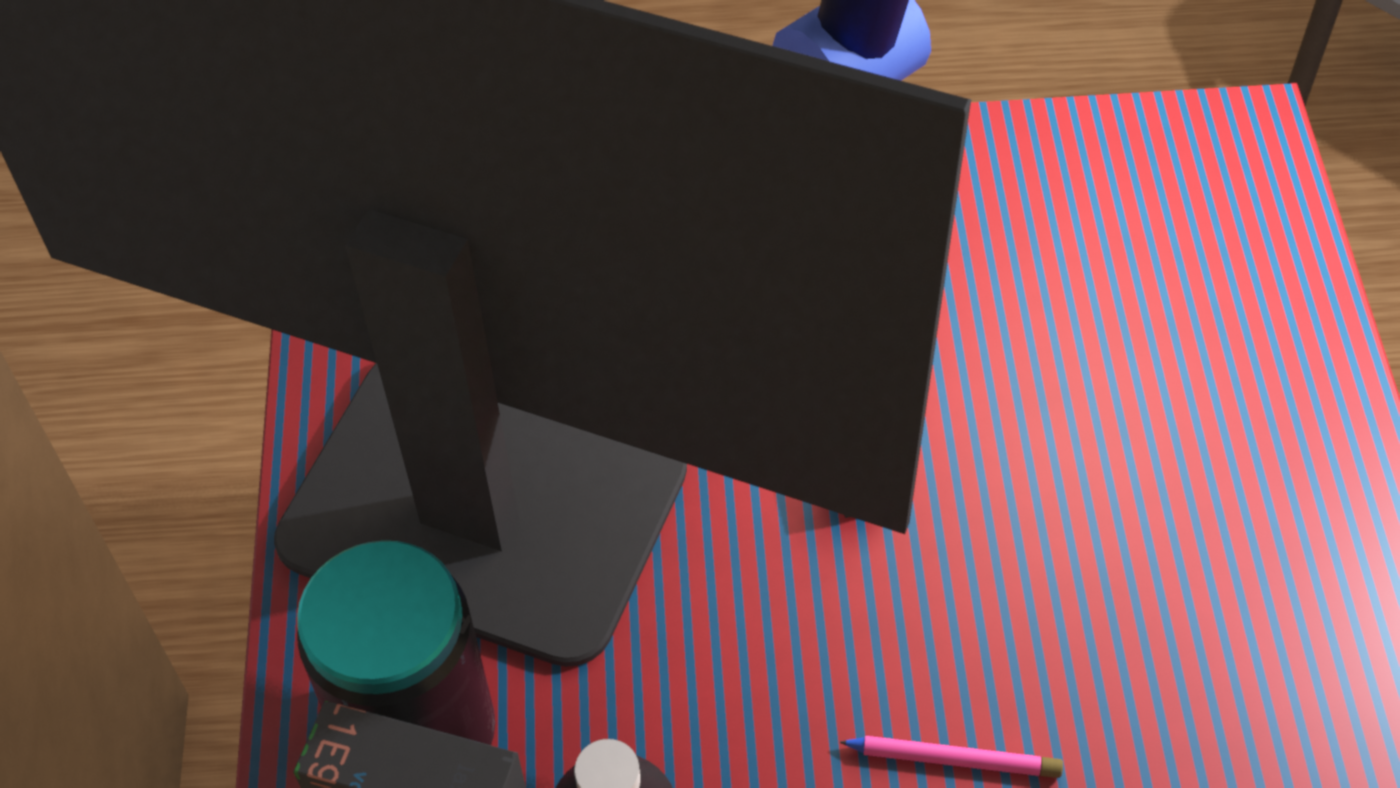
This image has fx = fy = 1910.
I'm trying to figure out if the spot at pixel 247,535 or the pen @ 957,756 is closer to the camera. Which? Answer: The pen @ 957,756 is the nearer one.
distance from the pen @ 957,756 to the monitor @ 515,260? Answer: Around 15.0 inches.
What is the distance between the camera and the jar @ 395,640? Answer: Approximately 37.9 inches.
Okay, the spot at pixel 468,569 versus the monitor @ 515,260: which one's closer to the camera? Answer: The monitor @ 515,260, by the look of it.
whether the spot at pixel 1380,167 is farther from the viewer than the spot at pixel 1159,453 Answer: Yes.
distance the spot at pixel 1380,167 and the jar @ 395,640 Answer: Just about 74.4 inches.
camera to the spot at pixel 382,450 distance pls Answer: Maybe 47.1 inches.
